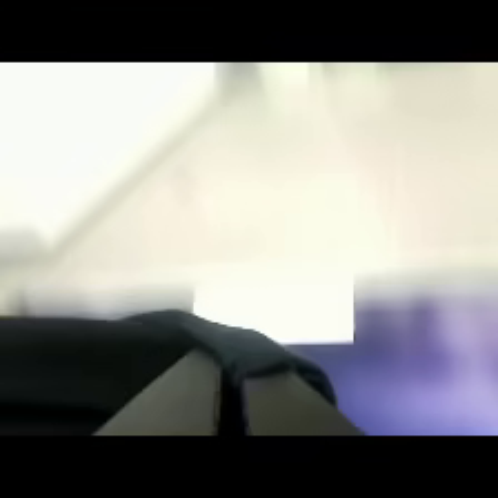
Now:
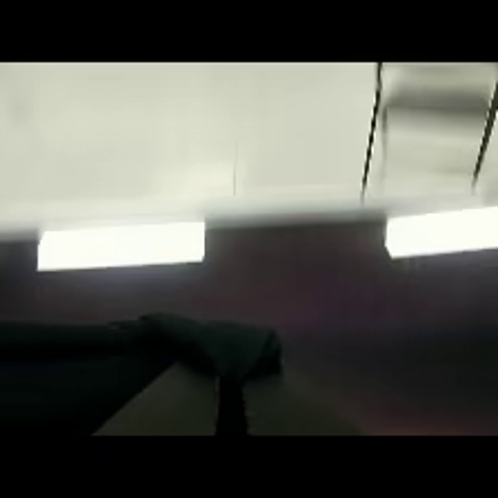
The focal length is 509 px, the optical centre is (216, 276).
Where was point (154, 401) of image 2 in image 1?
on the gripper
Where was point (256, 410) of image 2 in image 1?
on the gripper
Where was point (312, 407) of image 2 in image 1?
on the gripper
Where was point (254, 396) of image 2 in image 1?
on the gripper
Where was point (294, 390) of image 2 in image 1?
on the gripper
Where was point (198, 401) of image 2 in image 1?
on the gripper
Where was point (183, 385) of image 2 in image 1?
on the gripper
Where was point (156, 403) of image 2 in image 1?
on the gripper
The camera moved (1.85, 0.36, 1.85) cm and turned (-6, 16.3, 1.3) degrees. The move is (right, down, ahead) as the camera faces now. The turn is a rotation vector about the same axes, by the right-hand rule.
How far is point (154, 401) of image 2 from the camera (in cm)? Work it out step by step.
Match in image 1: it moves with the camera, so can't triangulate
Estimated depth: about 11.3 cm
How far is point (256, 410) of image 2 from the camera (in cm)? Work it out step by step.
Match in image 1: it moves with the camera, so can't triangulate
Estimated depth: about 11.3 cm
